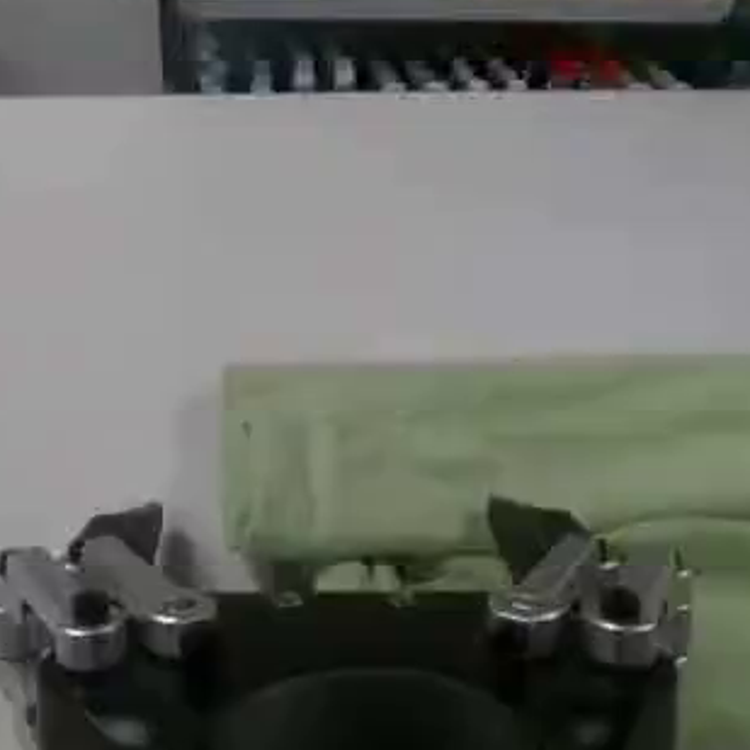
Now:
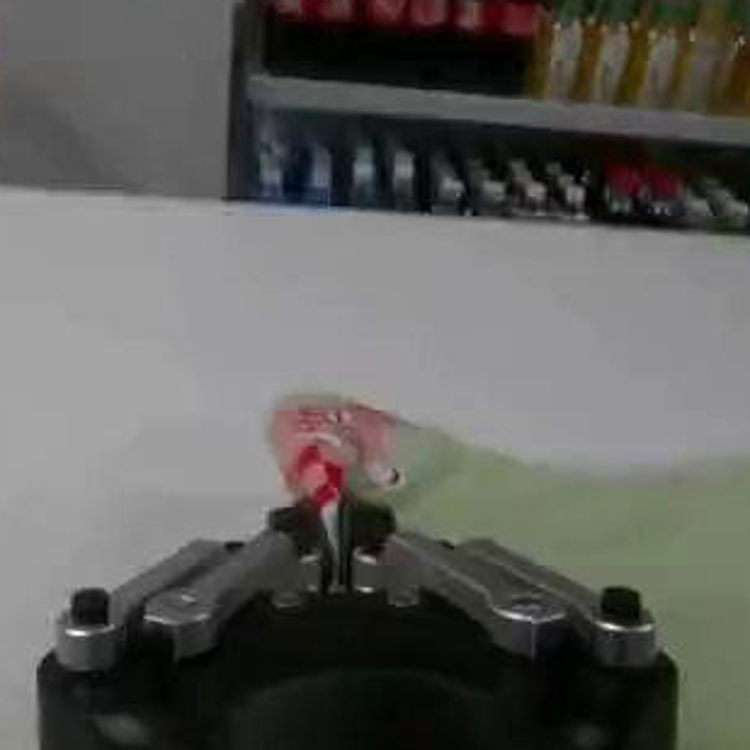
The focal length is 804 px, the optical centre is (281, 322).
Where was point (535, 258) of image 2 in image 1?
[461, 125]
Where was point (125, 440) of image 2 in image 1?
[53, 310]
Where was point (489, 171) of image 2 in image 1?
[431, 71]
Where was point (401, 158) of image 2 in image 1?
[342, 64]
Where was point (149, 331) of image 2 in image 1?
[75, 216]
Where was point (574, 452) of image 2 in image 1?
[495, 288]
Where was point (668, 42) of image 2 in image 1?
out of view
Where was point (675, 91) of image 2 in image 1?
out of view
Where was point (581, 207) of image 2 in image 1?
hidden
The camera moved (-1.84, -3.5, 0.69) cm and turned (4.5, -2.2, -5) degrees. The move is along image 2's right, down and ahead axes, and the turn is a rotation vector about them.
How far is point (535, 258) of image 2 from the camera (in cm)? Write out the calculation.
In image 1: (461, 125)
Lens distortion: small
Without the rotation = (461, 125) rotated by (-4.5, 2.2, 5) degrees = (504, 207)
Parallax in y = 207 − 258 = -51 px
Pixels from centre = 207 − 322 = -115 px
Depth = (focal length × move down − pixels from centre × move ahead) ÷ parallax = (804 × (-3.5) − (-115) × 0.69) ÷ (-51) = (-2814 − (-79.35)) ÷ (-51) = -2734.65 ÷ (-51) = 53.6 cm
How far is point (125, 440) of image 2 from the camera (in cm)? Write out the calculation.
In image 1: (53, 310)
Lens distortion: small
Without the rotation = (53, 310) rotated by (-4.5, 2.2, 5) degrees = (85, 355)
Parallax in y = 355 − 440 = -85 px
Pixels from centre = 355 − 322 = 33 px
Depth = (focal length × move down − pixels from centre × move ahead) ÷ parallax = (804 × (-3.5) − 33 × 0.69) ÷ (-85) = (-2814 − 22.77) ÷ (-85) = -2836.77 ÷ (-85) = 33.4 cm
